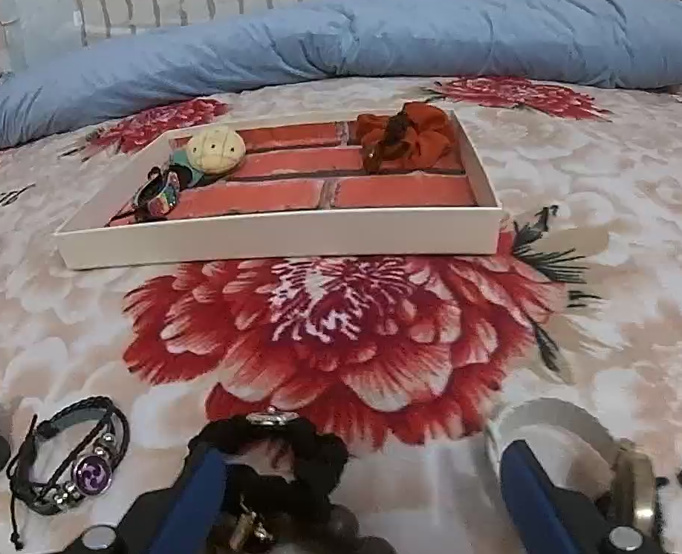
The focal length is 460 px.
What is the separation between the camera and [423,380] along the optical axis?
8.40 inches

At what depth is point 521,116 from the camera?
49.6 cm

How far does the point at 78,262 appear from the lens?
12.66 inches

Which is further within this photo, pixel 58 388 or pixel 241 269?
pixel 241 269

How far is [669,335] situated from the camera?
0.213 m

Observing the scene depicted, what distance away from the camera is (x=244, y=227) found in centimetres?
29.3

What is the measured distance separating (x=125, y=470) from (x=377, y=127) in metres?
0.372

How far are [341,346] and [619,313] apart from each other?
0.542 feet

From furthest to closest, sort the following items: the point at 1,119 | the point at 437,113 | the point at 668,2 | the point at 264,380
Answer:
the point at 1,119 > the point at 668,2 > the point at 437,113 > the point at 264,380

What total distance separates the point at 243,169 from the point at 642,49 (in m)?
0.766

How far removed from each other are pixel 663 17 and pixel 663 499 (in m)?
0.938

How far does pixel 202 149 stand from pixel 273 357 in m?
0.268

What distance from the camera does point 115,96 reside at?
0.774 metres

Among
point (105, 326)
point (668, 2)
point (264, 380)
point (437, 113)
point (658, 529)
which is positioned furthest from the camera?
point (668, 2)

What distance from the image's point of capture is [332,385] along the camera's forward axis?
21.5 centimetres

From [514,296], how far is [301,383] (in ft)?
0.447

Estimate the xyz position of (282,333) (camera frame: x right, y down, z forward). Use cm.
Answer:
(-3.2, 3.0, 24.7)

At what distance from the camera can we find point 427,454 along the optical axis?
0.588 feet

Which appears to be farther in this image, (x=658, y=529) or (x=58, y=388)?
(x=58, y=388)

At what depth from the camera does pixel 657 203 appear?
1.081 ft

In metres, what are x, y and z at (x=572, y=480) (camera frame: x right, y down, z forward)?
(0.095, 0.082, 0.157)

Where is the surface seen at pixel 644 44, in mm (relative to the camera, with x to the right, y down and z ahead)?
(562, -462, 645)

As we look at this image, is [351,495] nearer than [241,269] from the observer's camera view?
Yes
